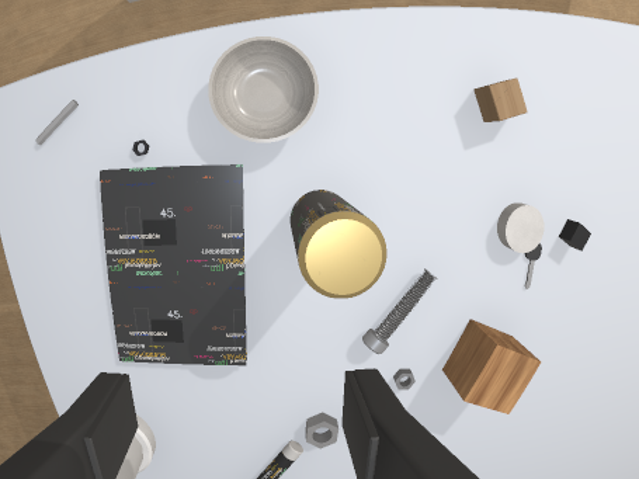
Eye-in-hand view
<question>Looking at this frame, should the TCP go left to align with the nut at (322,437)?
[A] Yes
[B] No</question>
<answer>B</answer>
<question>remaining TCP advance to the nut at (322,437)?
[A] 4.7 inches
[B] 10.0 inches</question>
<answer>B</answer>
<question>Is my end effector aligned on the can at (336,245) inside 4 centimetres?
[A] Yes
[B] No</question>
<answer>B</answer>
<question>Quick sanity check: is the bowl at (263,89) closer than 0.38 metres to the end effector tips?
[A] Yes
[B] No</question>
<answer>A</answer>
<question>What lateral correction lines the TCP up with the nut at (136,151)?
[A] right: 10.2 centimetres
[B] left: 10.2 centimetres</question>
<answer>B</answer>
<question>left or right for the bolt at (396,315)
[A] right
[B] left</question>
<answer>A</answer>
